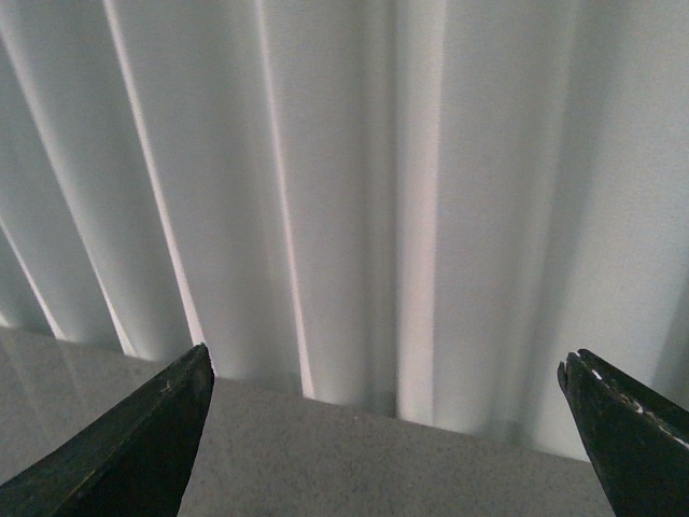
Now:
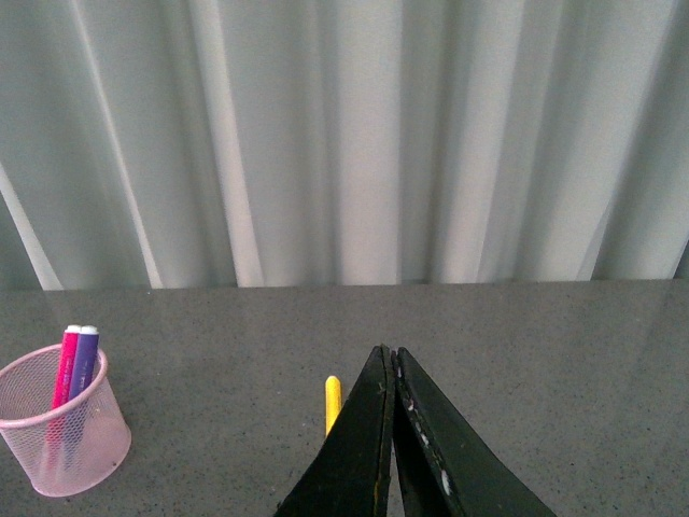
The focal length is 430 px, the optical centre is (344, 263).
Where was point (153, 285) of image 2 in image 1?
[306, 396]
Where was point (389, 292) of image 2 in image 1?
hidden
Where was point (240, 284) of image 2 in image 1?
[403, 416]
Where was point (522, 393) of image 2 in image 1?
out of view
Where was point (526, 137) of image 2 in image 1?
out of view
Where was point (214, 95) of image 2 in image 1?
[410, 212]
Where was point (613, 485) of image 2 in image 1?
out of view
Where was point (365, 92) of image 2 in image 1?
[628, 228]
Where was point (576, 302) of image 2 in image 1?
out of view
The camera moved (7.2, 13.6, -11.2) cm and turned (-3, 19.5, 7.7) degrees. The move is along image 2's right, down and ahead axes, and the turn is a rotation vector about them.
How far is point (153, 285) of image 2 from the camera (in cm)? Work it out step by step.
Same point in image 1: (306, 396)
Lens distortion: small
Corrected for the turn = (306, 396) rotated by (3, -19.5, -7.7) degrees = (169, 396)
Shift in y = 396 - 285 = 111 px
Pixels from centre = 396 - 263 = 133 px
Depth = (focal length · move down - pixels from centre · move ahead) / shift = (430 · 13.6 - 133 · (-11.2)) / 111 = (5848 - (-1489.6)) / 111 = 7337.6 / 111 = 66.1 cm
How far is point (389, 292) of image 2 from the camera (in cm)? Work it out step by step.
Same point in image 1: hidden, so can't triangulate
Depth ≈ 63.1 cm
